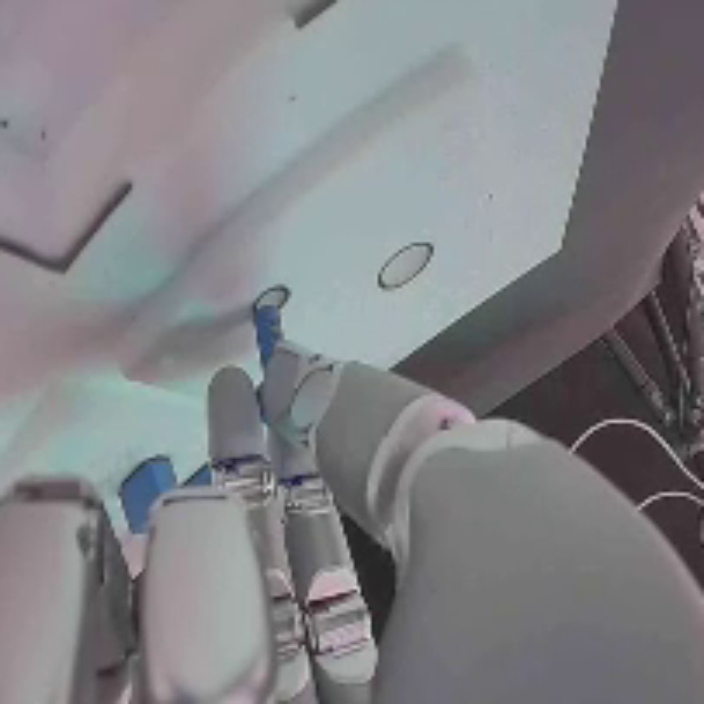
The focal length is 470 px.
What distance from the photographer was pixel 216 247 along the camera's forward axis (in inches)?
4.31

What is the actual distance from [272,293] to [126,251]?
0.05 m

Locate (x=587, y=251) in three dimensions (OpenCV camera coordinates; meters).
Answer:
(0.143, -0.057, 0.271)

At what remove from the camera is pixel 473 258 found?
0.19 metres

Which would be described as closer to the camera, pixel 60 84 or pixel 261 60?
pixel 60 84

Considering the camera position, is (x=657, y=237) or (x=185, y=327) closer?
(x=185, y=327)

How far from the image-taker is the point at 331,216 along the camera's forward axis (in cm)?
12.5

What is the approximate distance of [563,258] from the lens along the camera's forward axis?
0.840ft

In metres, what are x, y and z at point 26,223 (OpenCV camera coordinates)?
(-0.046, -0.017, 0.060)

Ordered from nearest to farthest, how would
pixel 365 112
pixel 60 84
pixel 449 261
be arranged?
pixel 60 84, pixel 365 112, pixel 449 261

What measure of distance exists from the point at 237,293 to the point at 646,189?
0.23 meters

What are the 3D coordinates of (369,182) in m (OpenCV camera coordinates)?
(0.004, -0.035, 0.121)

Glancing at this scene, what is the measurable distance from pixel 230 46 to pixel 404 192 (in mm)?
78

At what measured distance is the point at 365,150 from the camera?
0.11 metres

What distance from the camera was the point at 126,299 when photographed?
0.345 ft

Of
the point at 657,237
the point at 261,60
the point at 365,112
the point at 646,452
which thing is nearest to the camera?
the point at 261,60

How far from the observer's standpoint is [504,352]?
0.38 m

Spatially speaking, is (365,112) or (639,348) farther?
(639,348)

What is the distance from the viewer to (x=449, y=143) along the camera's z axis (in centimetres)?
12.6

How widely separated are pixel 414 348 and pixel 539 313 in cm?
14.2

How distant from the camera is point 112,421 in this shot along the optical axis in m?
0.14

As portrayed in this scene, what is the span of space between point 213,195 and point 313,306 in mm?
63

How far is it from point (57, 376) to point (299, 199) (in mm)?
69
